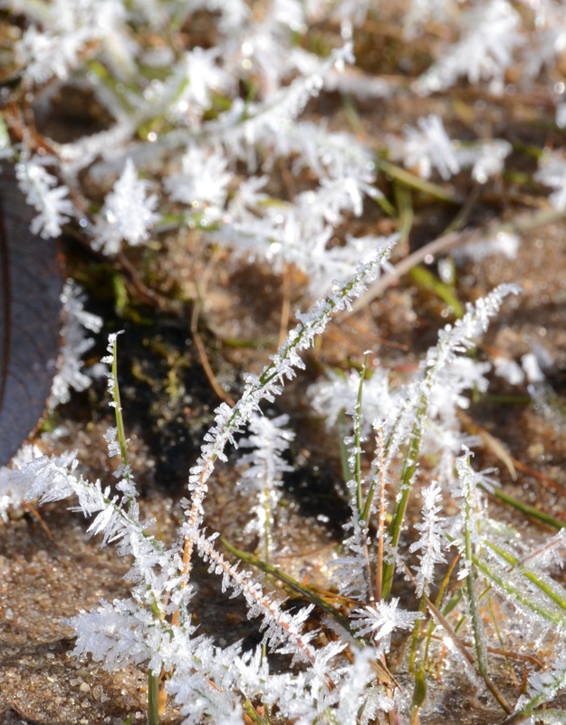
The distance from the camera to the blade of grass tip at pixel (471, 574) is 10.1 cm.
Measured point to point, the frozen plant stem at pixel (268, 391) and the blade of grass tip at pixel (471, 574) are 2.8 cm apart.
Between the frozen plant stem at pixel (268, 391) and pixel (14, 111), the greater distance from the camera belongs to pixel (14, 111).
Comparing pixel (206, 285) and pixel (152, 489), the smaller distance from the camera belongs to pixel (152, 489).
